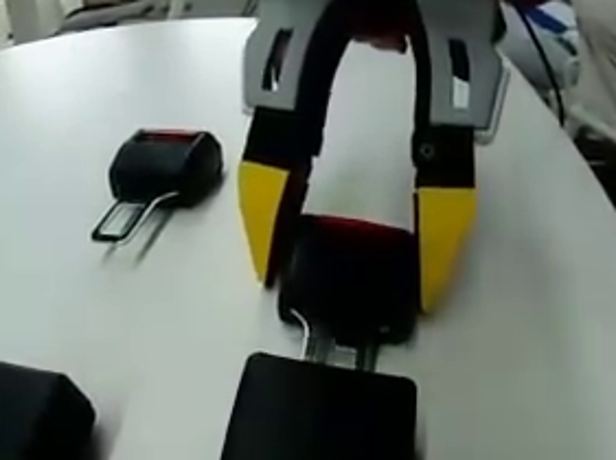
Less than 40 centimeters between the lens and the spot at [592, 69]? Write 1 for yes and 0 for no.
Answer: 0
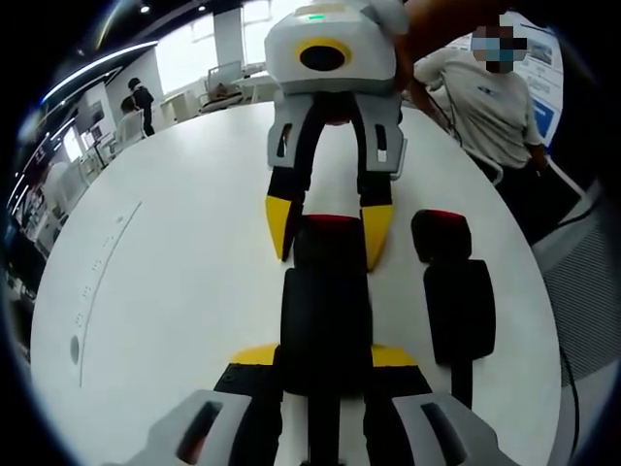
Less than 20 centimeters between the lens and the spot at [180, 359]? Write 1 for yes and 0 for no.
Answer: 1
